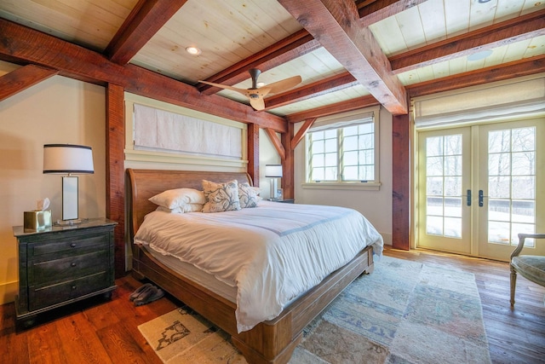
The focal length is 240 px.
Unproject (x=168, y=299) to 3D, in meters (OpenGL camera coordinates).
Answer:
(-1.01, -1.14, -2.28)

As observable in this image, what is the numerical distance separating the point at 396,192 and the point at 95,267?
13.6 ft

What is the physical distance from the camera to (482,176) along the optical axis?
346 centimetres

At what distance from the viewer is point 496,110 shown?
125 inches

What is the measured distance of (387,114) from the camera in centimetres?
410

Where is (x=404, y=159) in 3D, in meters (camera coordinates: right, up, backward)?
(2.15, 0.36, -3.85)

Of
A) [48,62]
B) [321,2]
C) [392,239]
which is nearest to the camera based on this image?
[321,2]

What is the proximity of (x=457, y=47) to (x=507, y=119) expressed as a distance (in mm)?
1632

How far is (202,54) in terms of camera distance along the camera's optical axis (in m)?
2.69

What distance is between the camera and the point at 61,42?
7.68ft

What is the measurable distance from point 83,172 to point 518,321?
3.96 meters

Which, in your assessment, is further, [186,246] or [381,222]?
[381,222]

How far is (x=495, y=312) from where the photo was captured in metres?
2.04

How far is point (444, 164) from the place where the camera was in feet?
12.4

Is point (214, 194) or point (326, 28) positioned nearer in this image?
point (326, 28)

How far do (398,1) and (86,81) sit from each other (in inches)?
126

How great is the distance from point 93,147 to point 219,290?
232 cm

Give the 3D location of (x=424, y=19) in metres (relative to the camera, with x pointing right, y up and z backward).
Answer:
(1.39, 1.49, -2.15)

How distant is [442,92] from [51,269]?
16.9 ft

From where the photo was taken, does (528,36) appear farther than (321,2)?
Yes

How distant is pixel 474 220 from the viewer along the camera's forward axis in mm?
3520

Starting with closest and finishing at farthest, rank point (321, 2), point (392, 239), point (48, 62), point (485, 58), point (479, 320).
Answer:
point (321, 2) < point (479, 320) < point (48, 62) < point (485, 58) < point (392, 239)

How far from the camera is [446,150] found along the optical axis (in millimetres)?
3744
